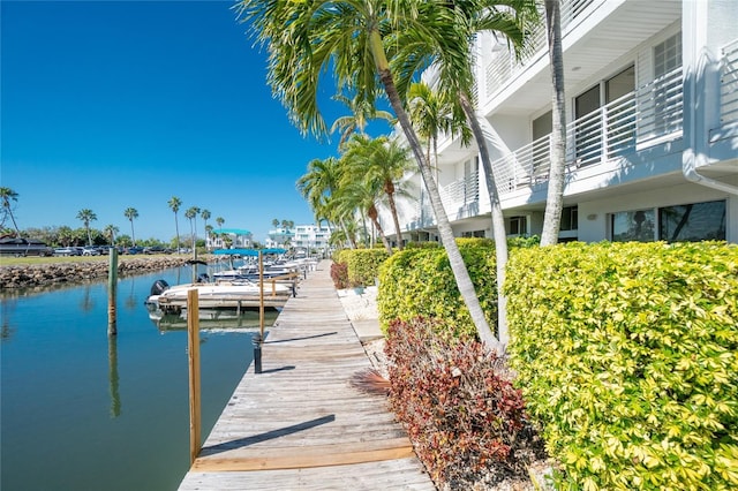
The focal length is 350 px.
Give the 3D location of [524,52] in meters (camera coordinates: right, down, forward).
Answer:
(3.12, -3.89, 6.98)

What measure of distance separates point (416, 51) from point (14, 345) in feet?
61.1

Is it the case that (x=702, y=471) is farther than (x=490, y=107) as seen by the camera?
No

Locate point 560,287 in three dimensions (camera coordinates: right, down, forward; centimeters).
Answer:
(181, 40, 327)

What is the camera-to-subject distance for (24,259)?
155 ft

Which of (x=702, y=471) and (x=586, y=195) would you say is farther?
(x=586, y=195)

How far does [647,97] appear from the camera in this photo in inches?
309

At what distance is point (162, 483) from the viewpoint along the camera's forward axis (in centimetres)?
557

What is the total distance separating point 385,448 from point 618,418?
2.61 metres

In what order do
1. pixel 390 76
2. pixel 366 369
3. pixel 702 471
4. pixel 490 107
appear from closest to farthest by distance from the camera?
pixel 702 471 < pixel 390 76 < pixel 366 369 < pixel 490 107

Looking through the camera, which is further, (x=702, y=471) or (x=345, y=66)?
(x=345, y=66)

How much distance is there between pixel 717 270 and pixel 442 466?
9.28 feet

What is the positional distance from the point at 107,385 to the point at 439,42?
39.6 ft

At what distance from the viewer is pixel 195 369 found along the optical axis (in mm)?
4438

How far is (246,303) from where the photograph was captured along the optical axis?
1711 cm

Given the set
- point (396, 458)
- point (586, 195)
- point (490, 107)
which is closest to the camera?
point (396, 458)

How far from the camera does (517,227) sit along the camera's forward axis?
561 inches

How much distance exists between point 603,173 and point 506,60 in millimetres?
6358

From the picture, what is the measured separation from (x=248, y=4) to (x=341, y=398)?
605 centimetres

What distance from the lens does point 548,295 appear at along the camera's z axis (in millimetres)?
3434

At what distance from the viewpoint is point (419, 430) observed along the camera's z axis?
3.81 meters

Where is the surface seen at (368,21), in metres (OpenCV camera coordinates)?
(-0.01, -3.45, 5.32)

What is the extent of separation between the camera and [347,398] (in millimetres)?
5625
